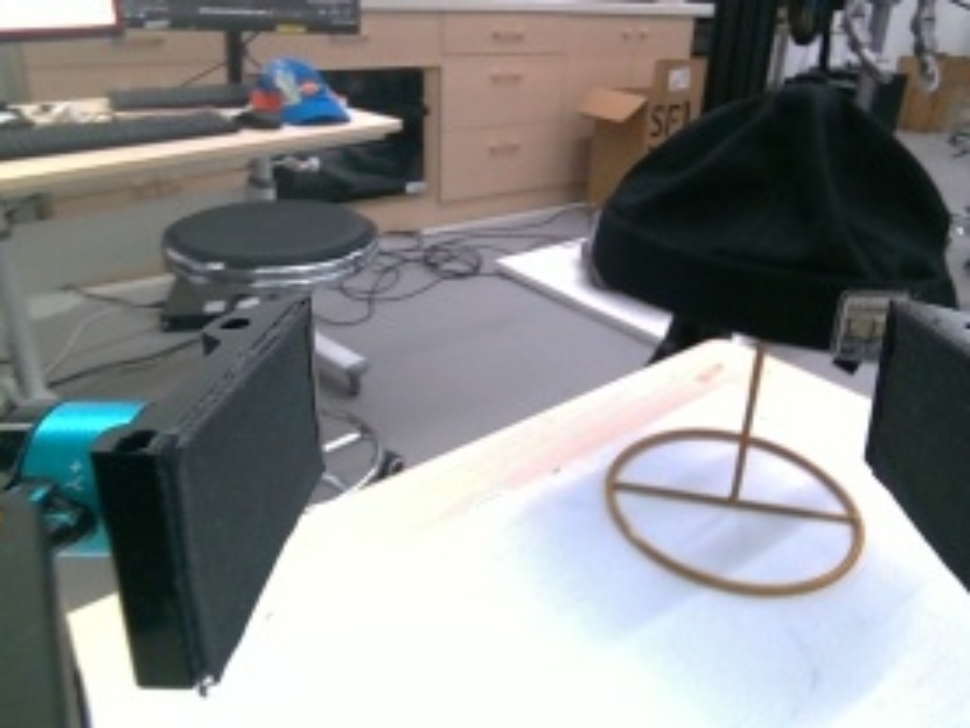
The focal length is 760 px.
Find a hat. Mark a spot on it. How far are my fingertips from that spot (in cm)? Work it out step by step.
Where the fingertips would meet: pixel (586, 357), depth: about 11.4 cm
Hat: pixel (779, 218), depth: about 35.4 cm
Forward = object depth - fingertip depth = 35.4 - 11.4 = 24.0 cm
Right of the fingertips: about 11.0 cm
Down from the fingertips: about -4.9 cm
Distance = sqrt(forward^2 + right^2 + down^2) = sqrt(24.0^2 + 11.0^2 + (-4.9)^2) = 26.9 cm
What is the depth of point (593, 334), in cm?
215.9
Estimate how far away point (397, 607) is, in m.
0.396
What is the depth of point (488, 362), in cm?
198.5
